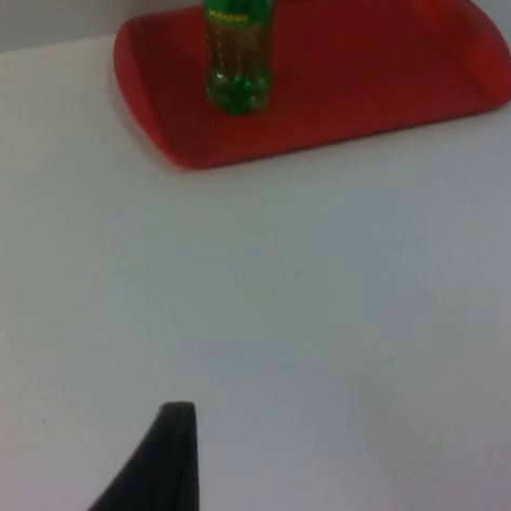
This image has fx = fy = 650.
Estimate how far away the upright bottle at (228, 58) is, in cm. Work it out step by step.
Physical size ≈ 5.7 cm
Endpoints: (207, 58), (269, 58)
Size in the image = 269 - 207 = 62 px
Depth = focal length × physical size / size in the image = 650 × 5.7 / 62 = 59.8 cm
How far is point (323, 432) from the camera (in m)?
0.423
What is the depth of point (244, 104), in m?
0.616
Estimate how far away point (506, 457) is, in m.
0.410
